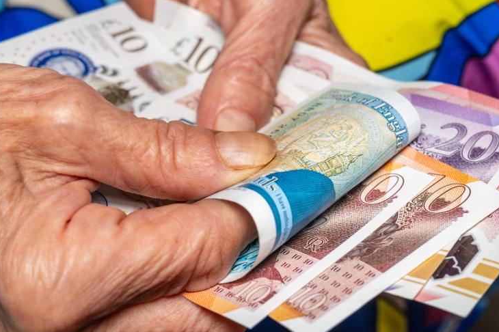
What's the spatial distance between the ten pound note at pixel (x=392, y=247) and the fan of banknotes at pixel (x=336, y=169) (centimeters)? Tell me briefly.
Roughly 2.7 cm.
